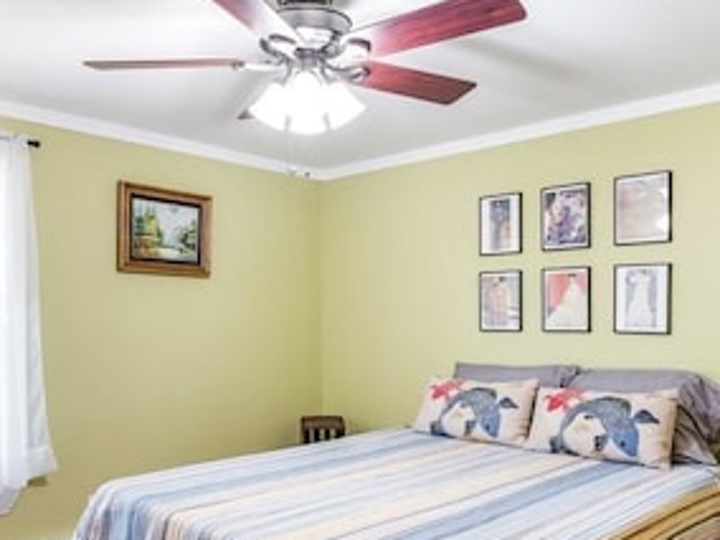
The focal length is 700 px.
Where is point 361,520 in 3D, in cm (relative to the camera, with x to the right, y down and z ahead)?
(0, 78, 207)

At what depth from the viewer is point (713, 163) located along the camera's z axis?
3297 millimetres

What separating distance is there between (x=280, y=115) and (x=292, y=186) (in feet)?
7.59

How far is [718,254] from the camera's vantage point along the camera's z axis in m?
3.24

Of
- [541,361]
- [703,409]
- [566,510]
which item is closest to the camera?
[566,510]

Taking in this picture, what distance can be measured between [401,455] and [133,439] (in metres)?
1.55

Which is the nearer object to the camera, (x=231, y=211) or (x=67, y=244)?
(x=67, y=244)

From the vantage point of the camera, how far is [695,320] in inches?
129

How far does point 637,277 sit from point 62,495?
304 cm

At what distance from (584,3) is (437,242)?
1.91 m

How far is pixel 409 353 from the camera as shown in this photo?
14.1 ft

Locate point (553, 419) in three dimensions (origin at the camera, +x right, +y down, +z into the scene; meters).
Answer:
(0.89, 0.71, 3.21)

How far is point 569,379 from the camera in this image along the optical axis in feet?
11.5

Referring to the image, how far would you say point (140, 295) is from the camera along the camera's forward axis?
3.78 m

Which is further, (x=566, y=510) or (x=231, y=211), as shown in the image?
(x=231, y=211)

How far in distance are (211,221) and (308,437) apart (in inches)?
57.4

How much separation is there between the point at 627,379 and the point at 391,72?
1887 millimetres

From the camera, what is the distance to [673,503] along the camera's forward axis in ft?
7.98

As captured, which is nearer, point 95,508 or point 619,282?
point 95,508

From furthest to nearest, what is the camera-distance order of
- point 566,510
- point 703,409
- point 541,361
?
point 541,361, point 703,409, point 566,510

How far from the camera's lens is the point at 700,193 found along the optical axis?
3.32m

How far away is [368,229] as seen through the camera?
4578 mm

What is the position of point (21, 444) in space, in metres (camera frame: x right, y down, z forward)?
(-1.59, 0.82, 3.07)
